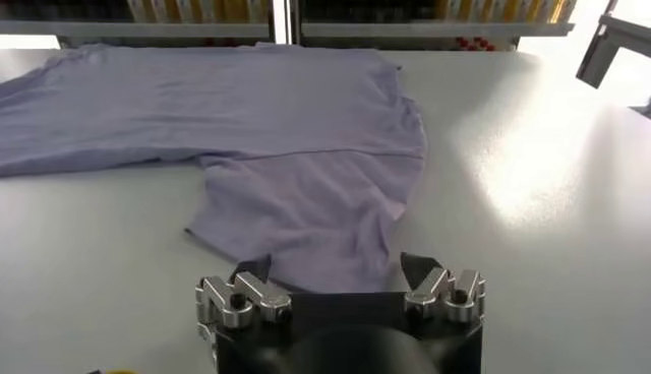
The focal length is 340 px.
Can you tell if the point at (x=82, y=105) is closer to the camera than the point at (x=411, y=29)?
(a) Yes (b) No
(a) Yes
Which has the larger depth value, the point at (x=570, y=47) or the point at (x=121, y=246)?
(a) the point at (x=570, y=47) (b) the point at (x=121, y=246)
(a) the point at (x=570, y=47)
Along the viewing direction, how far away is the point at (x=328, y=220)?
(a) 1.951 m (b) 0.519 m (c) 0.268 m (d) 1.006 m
(c) 0.268 m
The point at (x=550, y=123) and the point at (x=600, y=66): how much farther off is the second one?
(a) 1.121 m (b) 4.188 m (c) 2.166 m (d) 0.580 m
(d) 0.580 m
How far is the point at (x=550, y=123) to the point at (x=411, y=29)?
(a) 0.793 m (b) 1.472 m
(a) 0.793 m
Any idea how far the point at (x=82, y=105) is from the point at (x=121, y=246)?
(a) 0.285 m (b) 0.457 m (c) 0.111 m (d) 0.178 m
(a) 0.285 m
